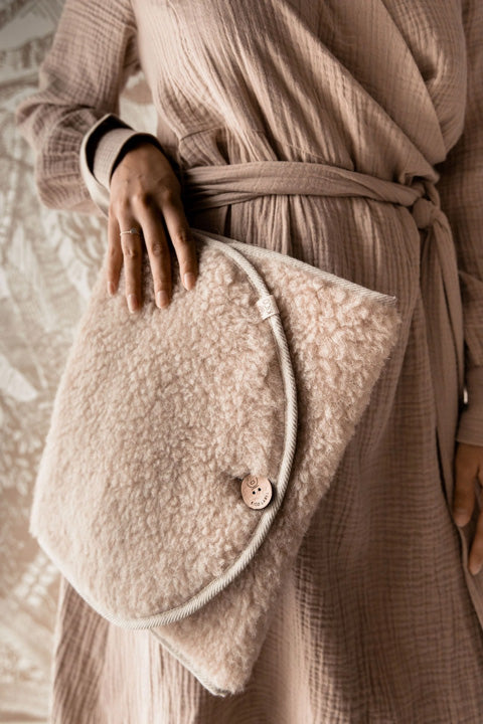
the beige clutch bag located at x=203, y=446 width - 268 mm
